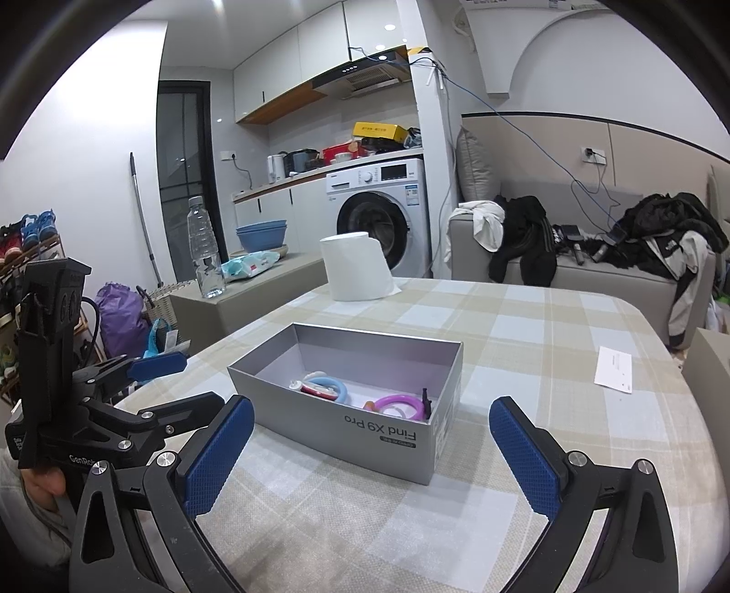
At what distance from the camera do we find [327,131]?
1.957m

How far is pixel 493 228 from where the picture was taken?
102.3 centimetres

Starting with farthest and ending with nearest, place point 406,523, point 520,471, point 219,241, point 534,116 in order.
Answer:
point 219,241 > point 534,116 > point 406,523 > point 520,471

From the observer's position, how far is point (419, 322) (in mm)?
411

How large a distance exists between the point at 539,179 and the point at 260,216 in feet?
6.676

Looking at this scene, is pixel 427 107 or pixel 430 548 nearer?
pixel 430 548

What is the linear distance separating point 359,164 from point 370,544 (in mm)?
1648

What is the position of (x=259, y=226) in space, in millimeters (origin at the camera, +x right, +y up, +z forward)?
(-325, 259, 729)

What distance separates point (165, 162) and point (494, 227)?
2.312m

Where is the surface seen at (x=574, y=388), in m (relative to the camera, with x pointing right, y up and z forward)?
(0.203, -0.073, 0.224)

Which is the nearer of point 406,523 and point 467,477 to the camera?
point 406,523

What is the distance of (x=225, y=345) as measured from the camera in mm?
409

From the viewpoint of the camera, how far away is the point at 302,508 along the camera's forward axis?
15.7cm

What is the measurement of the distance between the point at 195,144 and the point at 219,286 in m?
2.110

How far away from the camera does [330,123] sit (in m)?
1.918

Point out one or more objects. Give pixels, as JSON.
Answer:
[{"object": "light-blue plastic ring bracelet", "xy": [329, 383]}, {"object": "purple plastic ring bracelet", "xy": [401, 403]}, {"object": "white paper card", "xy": [615, 368]}]

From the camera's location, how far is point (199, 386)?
11.95 inches

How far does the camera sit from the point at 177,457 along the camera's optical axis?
6.1 centimetres
